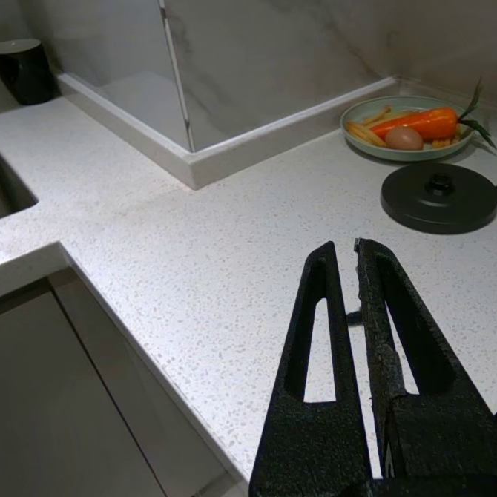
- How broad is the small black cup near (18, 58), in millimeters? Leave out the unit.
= 84
